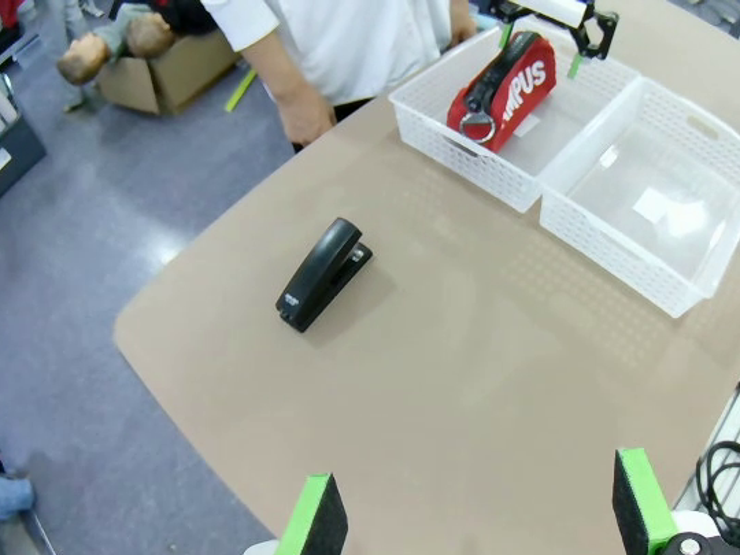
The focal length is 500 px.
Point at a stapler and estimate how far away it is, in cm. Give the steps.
Location: (322, 272)
Opposite edges: (281, 319), (360, 231)
Apparent size = √((360 − 281)² + (319 − 231)²) = 118 px
Physical size ≈ 11.9 cm
Depth = focal length × physical size / apparent size = 500 × 11.9 / 118 = 50.4 cm
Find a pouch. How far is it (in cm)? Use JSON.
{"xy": [506, 85], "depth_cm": 54.1}
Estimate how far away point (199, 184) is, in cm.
178.7
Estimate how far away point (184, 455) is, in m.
1.348
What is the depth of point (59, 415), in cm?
139.6
